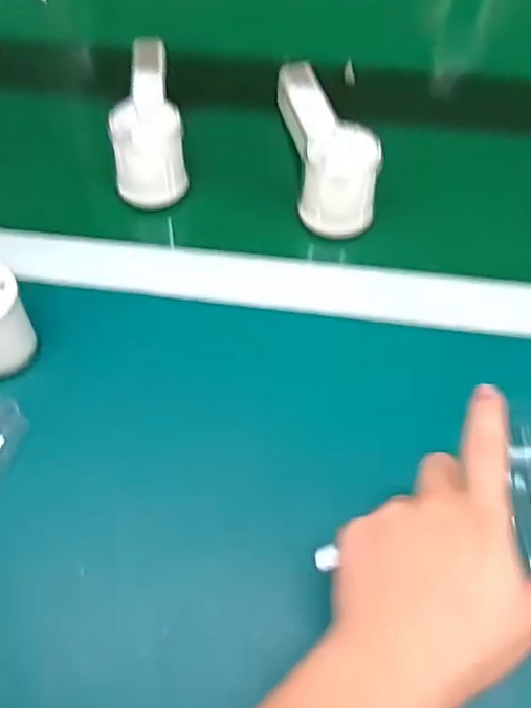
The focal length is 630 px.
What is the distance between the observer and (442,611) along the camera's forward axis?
27.4 centimetres

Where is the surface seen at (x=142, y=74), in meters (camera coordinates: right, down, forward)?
(-0.106, -0.231, 0.543)

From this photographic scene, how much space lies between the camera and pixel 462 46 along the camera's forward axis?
882 millimetres

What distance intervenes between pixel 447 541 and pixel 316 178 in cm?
28.9

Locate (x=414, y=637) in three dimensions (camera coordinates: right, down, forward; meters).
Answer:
(0.063, 0.123, 0.270)

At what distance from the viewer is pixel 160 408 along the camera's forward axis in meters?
0.489

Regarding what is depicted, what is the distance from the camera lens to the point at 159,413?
0.489m

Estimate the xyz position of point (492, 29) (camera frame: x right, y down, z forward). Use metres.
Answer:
(0.281, -0.404, 0.860)

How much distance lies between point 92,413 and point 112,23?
68.6 cm

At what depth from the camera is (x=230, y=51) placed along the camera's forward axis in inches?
38.28

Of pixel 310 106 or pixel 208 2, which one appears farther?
pixel 208 2

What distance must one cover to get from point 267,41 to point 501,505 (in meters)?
0.847

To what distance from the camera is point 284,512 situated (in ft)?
1.684

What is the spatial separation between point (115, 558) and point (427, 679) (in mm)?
262

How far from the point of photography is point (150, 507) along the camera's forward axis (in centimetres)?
47.6

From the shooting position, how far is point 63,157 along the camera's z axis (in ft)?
2.598

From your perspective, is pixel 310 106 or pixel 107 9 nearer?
pixel 310 106

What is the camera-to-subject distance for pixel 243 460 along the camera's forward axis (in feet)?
1.685

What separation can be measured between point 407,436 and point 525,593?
0.237 metres

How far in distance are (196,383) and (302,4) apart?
0.642 meters
